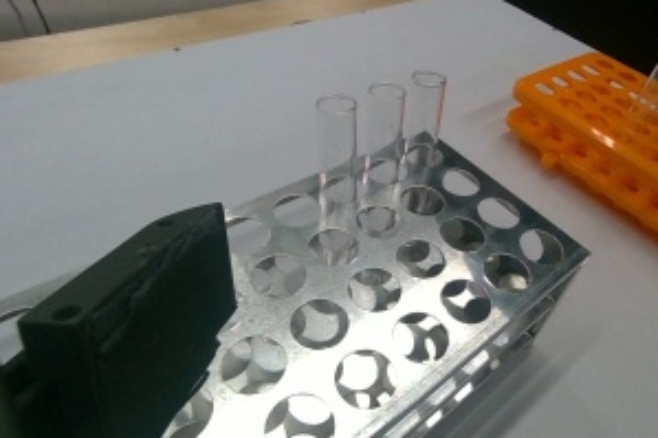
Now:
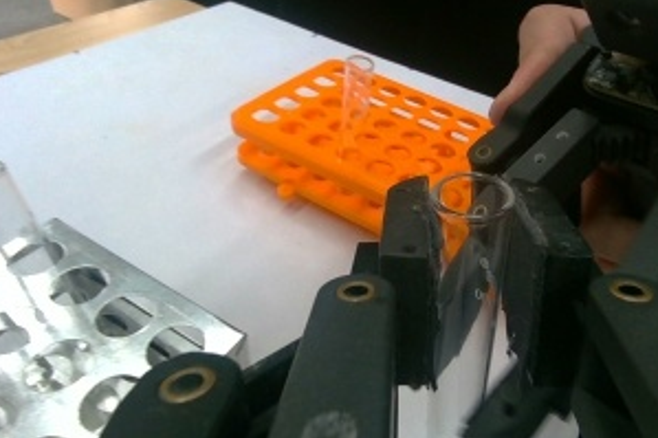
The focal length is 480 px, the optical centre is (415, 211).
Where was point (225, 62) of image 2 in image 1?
[479, 40]
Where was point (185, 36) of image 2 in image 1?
[444, 12]
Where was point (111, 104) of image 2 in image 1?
[393, 58]
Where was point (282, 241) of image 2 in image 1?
[541, 200]
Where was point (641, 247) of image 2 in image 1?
out of view
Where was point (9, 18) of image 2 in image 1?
out of view
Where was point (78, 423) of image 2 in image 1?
[485, 277]
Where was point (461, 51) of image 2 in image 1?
hidden
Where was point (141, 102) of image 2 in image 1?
[416, 61]
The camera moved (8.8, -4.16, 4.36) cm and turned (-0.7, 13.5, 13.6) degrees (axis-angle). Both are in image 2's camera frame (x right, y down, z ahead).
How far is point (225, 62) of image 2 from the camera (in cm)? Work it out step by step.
In image 1: (479, 40)
Lens distortion: small
Corrected for the turn = (479, 40) rotated by (0.7, -13.5, -13.6) degrees = (323, 35)
Shift in x = 323 − 225 = 98 px
Pixels from centre = 323 − 415 = -92 px
Depth = (focal length × move right − pixels from centre × move ahead) ÷ shift = (480 × 8.8 − (-92) × 4.36) ÷ 98 = (4224 − (-401.12)) ÷ 98 = 4625.12 ÷ 98 = 47.2 cm
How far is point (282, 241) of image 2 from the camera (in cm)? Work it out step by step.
In image 1: (541, 200)
Lens distortion: small
Corrected for the turn = (541, 200) rotated by (0.7, -13.5, -13.6) degrees = (420, 179)
Shift in x = 420 − 282 = 138 px
Pixels from centre = 420 − 415 = 5 px
Depth = (focal length × move right − pixels from centre × move ahead) ÷ shift = (480 × 8.8 − 5 × 4.36) ÷ 138 = (4224 − 21.8) ÷ 138 = 4202.2 ÷ 138 = 30.5 cm
